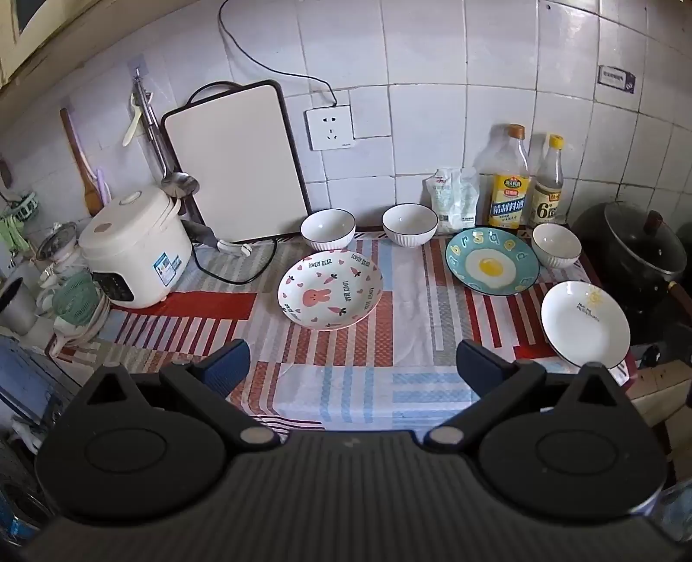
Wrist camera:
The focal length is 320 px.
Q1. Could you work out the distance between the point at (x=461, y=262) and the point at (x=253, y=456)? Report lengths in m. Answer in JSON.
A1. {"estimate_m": 0.630}

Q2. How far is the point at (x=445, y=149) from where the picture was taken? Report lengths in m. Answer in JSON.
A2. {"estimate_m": 0.580}

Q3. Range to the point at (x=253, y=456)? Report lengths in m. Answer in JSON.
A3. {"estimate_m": 0.055}

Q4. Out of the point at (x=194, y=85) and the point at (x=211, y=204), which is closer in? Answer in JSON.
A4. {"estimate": "point at (x=194, y=85)"}

